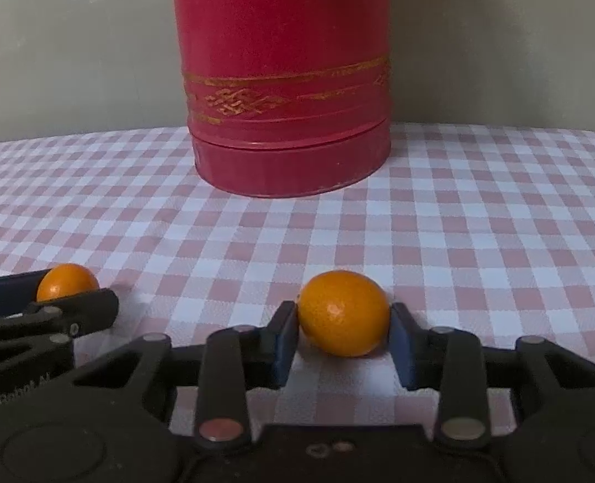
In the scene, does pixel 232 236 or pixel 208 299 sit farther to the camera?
pixel 232 236

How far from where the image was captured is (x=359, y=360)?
162mm

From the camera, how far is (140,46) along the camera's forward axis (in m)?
0.366

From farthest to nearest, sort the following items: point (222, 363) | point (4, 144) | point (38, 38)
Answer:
1. point (4, 144)
2. point (38, 38)
3. point (222, 363)

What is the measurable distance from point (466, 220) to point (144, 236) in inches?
7.65

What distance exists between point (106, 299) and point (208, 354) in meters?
0.111

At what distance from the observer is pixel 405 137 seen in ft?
1.043

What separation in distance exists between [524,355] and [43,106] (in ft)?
1.791

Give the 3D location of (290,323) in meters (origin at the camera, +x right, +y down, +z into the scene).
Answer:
(-0.002, 0.027, 0.132)

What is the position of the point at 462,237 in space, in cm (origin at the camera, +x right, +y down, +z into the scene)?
(9.1, -0.2, 21.6)

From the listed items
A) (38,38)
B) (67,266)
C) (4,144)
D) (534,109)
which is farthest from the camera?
(4,144)

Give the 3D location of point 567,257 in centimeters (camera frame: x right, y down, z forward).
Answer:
(14.8, 1.1, 19.2)

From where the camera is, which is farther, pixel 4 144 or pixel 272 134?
pixel 4 144

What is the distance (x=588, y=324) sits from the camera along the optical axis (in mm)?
155

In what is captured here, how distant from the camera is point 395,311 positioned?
0.431ft

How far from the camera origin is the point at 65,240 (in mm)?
247

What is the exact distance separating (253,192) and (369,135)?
0.085 meters

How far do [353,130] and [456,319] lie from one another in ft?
0.446

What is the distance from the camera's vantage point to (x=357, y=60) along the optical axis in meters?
0.227

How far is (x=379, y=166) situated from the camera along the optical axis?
0.282 m

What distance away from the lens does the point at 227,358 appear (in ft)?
0.280

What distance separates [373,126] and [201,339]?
173 mm

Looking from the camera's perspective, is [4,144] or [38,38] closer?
[38,38]
